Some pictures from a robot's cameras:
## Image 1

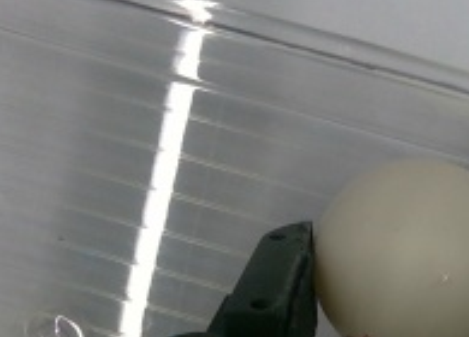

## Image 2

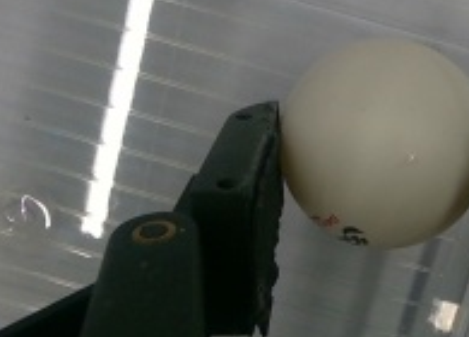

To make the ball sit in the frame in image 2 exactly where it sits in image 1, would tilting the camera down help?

no

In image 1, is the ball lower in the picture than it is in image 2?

yes

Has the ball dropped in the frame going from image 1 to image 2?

no

